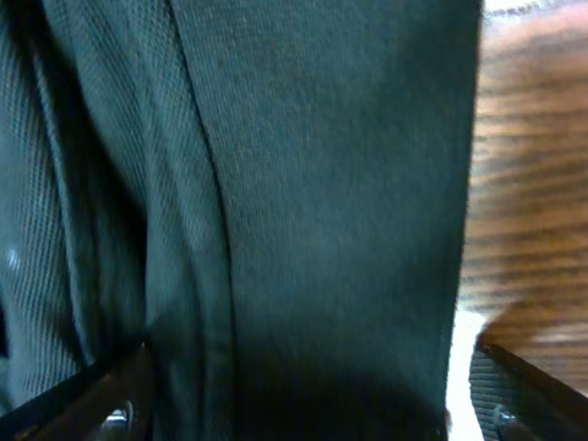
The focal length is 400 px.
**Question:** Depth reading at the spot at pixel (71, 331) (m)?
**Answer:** 0.080 m

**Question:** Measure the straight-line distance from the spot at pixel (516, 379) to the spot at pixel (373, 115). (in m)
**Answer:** 0.058 m

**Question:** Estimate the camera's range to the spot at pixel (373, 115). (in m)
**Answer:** 0.078 m

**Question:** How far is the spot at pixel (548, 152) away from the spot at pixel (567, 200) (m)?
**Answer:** 0.010 m

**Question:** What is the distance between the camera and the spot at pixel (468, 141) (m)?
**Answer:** 0.078 m

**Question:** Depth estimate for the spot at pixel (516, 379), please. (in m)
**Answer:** 0.073 m

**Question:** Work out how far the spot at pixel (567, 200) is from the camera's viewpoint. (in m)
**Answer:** 0.075 m

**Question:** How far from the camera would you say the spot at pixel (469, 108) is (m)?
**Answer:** 0.076 m

